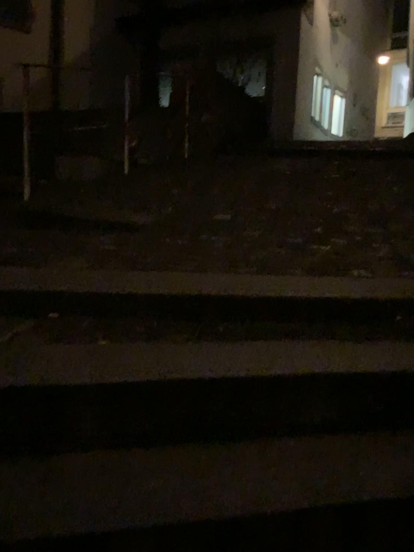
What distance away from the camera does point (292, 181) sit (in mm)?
4506

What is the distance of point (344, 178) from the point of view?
465 cm

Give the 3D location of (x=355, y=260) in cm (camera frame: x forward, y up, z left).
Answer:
(259, 7, -65)

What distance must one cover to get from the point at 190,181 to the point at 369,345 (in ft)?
9.43

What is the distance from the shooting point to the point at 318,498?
4.14 ft

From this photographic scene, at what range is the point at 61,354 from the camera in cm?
157

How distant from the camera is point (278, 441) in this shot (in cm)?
147

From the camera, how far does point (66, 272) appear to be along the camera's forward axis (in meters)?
2.26

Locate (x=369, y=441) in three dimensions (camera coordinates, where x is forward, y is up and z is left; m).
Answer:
(1.48, -0.42, -0.41)

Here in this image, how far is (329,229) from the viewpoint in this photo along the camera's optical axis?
3.14 m

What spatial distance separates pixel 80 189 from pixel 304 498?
3.22m

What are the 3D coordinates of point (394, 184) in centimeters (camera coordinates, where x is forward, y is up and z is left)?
(436, 67, -138)

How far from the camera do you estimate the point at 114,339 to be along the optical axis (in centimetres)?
169

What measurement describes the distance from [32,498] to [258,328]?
0.89 metres

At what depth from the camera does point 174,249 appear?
2671mm

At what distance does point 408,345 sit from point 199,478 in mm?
832
